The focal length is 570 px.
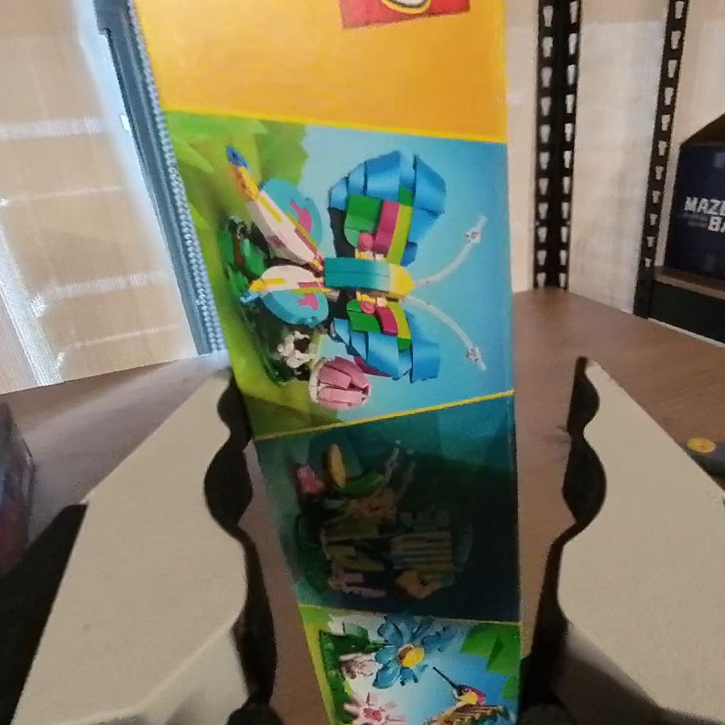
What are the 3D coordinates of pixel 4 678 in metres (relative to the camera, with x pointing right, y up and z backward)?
(-0.040, -0.037, -0.066)

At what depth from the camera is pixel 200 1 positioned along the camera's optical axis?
93 millimetres

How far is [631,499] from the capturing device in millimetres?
84

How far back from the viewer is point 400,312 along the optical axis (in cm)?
10.5

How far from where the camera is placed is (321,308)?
0.353 ft

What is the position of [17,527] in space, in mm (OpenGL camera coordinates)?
(-204, -103, -354)

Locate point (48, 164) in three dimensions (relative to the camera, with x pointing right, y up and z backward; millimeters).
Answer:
(-285, 178, -577)

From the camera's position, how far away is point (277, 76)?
0.310ft

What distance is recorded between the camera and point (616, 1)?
67.3 cm

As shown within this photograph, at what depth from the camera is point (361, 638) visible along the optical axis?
13.9 centimetres

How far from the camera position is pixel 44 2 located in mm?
542

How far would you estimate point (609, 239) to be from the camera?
78.0cm
